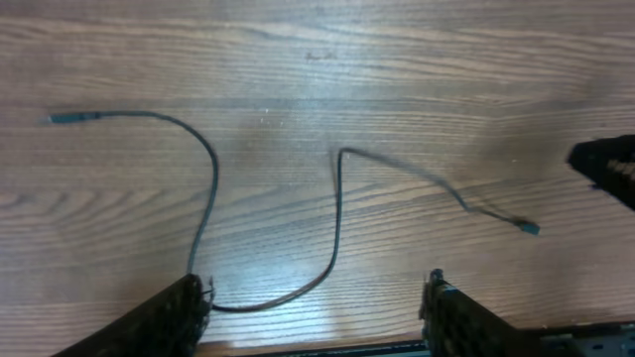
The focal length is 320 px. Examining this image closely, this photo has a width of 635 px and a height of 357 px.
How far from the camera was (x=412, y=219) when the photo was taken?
0.37 m

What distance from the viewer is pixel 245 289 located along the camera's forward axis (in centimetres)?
36.5

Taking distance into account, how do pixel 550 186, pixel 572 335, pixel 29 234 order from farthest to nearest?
pixel 572 335 → pixel 550 186 → pixel 29 234

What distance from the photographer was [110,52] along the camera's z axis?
0.30m

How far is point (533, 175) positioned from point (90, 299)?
520mm

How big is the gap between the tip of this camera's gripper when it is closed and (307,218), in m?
0.26

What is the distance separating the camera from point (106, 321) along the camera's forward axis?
35.2cm

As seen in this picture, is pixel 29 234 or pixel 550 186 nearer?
pixel 29 234

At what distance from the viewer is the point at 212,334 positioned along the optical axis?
1.218 ft

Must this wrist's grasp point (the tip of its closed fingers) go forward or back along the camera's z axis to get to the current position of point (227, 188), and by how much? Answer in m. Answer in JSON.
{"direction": "forward", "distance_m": 0.244}

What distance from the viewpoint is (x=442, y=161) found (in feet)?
1.19

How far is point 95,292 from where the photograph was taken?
34.4 cm

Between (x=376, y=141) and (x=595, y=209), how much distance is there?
11.81 inches

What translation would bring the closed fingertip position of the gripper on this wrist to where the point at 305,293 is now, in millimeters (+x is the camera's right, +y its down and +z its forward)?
(-15, 99, 280)

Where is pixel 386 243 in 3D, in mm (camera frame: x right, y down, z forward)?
(79, 75, 375)

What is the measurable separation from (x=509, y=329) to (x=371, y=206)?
0.30m

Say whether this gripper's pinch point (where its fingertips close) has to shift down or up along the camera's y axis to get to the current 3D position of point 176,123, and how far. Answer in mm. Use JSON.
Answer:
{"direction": "up", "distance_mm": 89}

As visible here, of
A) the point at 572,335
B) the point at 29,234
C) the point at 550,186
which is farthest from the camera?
the point at 572,335

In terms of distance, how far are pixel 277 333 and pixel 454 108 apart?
32.9cm

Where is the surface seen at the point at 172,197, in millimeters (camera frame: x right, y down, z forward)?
(-152, 20, 334)

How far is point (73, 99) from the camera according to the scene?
30.4cm

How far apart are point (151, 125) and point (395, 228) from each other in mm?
282

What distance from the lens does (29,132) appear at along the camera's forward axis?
305mm

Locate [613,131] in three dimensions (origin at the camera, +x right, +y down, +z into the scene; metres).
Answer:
(0.352, -0.057, 0.381)

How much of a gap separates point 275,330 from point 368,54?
12.91 inches

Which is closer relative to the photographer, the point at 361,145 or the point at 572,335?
the point at 361,145

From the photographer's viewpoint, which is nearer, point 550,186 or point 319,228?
point 319,228
